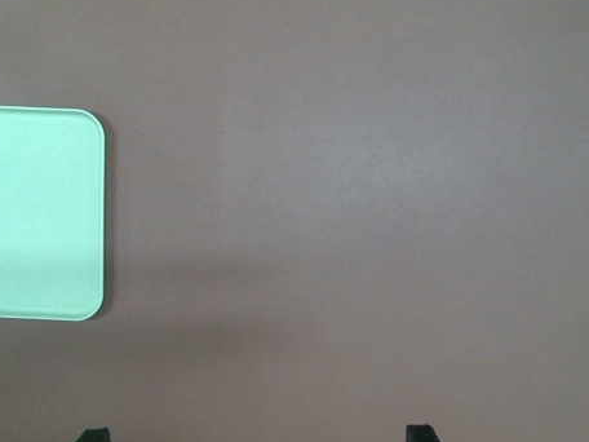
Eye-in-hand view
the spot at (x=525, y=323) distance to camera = 64.2 cm
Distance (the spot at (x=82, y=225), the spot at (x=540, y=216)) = 58.4 cm
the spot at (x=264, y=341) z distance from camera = 64.1 cm
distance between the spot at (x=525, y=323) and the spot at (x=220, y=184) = 43.3 cm
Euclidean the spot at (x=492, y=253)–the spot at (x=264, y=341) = 31.5 cm
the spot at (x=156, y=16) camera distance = 62.6 cm
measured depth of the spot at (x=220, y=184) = 63.4 cm
